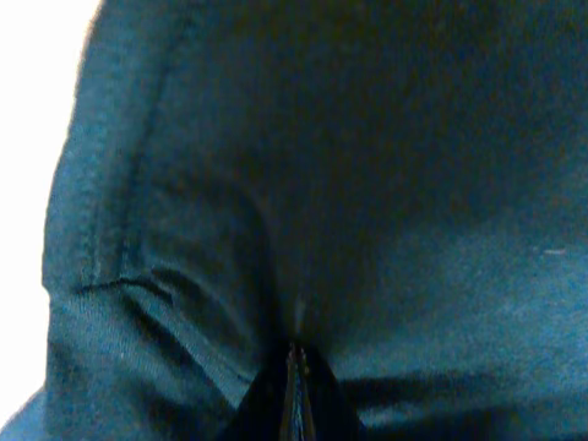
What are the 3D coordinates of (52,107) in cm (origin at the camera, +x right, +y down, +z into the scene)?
(-5.2, -2.4, 8.5)

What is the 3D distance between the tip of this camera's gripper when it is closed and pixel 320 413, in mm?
34

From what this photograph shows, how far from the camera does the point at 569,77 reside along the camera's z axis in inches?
3.44

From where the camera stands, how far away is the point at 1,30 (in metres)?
0.075

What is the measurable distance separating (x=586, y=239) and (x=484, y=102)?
4.5 cm

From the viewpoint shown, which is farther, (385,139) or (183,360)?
(183,360)

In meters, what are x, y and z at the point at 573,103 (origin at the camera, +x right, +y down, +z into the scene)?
(0.064, -0.027, 0.089)

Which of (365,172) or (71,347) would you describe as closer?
(365,172)

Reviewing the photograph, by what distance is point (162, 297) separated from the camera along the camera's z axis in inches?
4.31

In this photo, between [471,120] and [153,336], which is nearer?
[471,120]

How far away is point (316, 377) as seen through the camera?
0.239 feet

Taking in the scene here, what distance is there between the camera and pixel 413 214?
0.323 feet

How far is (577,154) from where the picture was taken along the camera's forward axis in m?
0.094

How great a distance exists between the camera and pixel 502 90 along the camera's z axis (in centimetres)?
8.9

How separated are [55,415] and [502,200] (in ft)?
0.498

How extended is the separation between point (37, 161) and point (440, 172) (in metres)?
0.094

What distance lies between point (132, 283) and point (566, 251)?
4.55 inches

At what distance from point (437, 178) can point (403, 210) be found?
0.011 metres

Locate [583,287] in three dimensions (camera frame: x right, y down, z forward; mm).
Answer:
(76, 18, 102)

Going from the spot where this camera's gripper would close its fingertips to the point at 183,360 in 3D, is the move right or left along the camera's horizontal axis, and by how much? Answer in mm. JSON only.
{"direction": "left", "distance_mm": 32}

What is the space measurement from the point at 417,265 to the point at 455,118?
37mm

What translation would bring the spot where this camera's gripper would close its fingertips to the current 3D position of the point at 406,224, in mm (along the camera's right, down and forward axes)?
(28, -33, 4)

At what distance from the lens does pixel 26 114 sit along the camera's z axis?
8.5 centimetres

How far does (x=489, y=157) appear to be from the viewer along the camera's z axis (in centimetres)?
9.5

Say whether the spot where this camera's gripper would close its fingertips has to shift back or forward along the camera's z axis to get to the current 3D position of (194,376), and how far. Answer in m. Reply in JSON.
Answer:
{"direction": "forward", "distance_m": 0.021}
